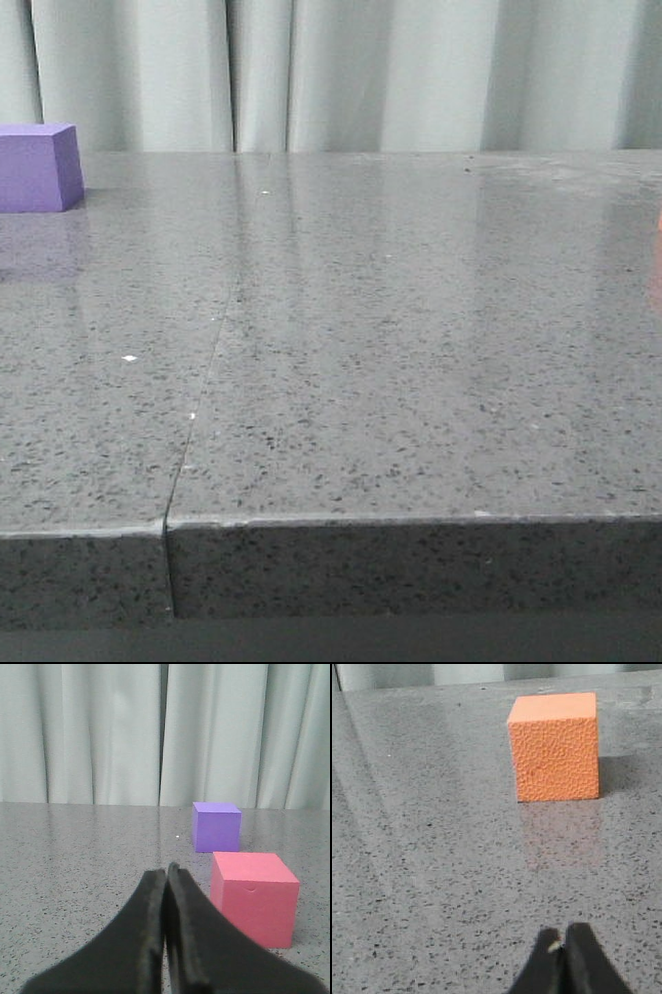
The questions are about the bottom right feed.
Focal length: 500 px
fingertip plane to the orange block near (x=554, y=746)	23.7 centimeters
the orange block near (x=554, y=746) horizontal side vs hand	left
